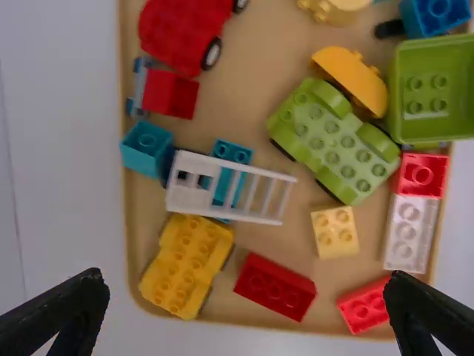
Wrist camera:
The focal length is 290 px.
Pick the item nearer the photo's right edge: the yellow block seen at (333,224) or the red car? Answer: the yellow block
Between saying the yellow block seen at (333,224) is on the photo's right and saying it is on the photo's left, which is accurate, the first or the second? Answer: the first
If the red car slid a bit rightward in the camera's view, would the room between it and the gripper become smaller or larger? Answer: smaller
